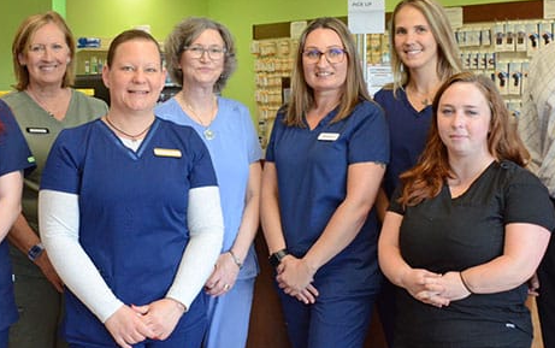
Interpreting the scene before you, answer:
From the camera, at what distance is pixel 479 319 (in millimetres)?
2251

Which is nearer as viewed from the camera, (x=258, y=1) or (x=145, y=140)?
(x=145, y=140)

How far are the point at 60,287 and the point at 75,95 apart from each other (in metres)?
0.68

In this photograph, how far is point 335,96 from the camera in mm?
2757

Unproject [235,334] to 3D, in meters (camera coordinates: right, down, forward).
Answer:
(-0.14, 0.54, 2.84)

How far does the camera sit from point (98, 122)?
2.34m

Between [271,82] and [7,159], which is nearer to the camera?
[7,159]

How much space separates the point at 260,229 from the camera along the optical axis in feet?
10.2

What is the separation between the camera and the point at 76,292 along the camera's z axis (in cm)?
224

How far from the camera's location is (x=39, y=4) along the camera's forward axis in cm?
923

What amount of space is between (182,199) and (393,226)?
0.62 metres

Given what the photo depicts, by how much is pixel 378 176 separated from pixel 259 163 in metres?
0.44

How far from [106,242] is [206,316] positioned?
19.8 inches

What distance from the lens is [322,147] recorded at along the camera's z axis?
2.68 metres

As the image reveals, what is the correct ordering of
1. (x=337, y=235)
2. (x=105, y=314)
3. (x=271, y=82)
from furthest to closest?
(x=271, y=82) → (x=337, y=235) → (x=105, y=314)

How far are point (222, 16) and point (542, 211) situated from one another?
10.8 metres

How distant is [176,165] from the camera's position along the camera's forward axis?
7.64 feet

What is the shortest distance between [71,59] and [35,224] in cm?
60

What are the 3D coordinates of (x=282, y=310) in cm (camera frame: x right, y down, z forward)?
(2, 49, 299)

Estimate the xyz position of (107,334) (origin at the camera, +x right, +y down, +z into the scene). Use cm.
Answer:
(-46, 43, 225)

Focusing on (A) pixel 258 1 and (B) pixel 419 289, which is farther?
(A) pixel 258 1

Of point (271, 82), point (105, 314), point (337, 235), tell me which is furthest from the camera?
point (271, 82)

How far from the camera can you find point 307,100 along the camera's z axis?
279cm
